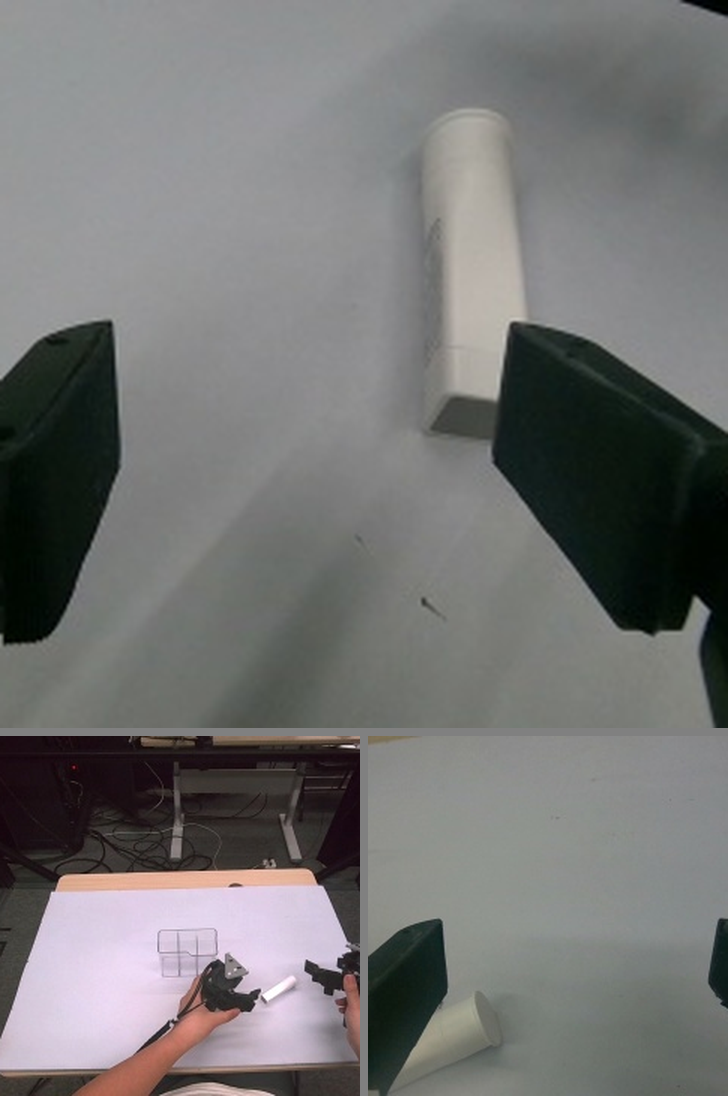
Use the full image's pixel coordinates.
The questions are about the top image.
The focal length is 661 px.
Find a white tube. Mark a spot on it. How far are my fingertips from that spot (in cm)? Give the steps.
Where the fingertips would meet: pixel (323, 407), depth ≈ 11.4 cm
White tube: pixel (468, 259), depth ≈ 15.6 cm
Ahead = object depth - fingertip depth = 15.6 - 11.4 = 4.2 cm
Right of the fingertips ≈ 3.8 cm
Down from the fingertips ≈ -3.2 cm
Total distance = √(ahead² + right² + down²) = √(4.2² + 3.8² + (-3.2)²) = 6.5 cm
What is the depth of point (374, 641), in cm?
12.7
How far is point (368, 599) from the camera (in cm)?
13.2
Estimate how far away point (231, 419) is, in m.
0.151
